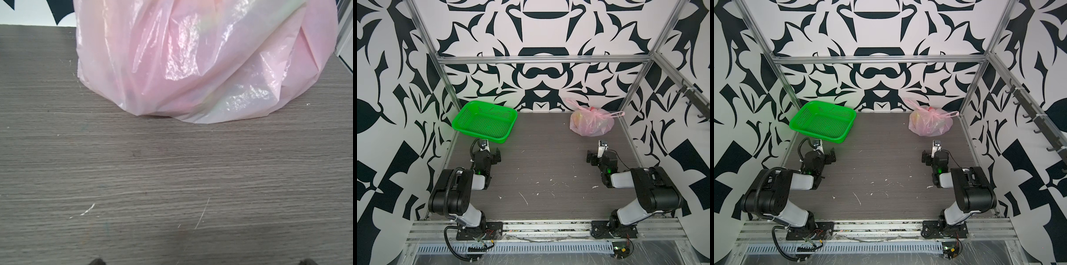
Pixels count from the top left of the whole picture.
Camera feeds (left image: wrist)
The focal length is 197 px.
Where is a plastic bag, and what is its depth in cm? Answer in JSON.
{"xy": [202, 56], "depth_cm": 14.4}
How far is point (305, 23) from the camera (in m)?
0.180
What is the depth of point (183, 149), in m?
0.201
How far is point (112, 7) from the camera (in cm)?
13.9
